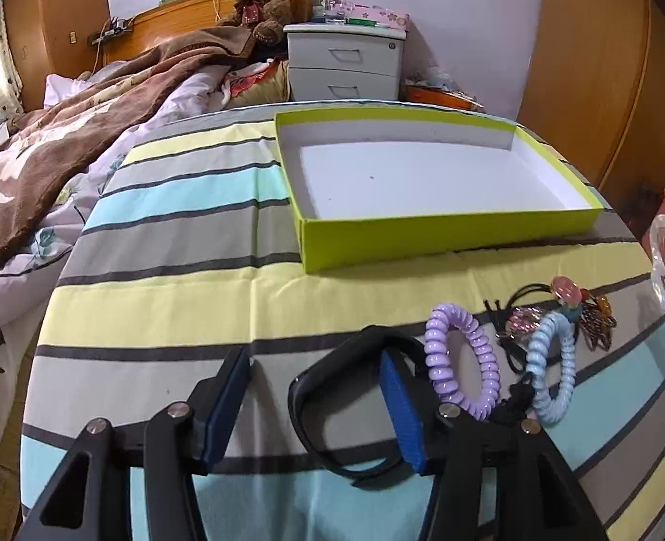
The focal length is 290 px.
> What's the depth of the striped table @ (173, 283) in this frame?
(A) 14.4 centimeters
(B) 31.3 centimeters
(A)
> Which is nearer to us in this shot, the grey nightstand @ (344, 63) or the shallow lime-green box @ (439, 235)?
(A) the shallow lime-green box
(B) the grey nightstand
(A)
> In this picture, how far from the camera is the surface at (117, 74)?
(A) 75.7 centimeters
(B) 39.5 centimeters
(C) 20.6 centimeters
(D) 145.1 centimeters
(A)
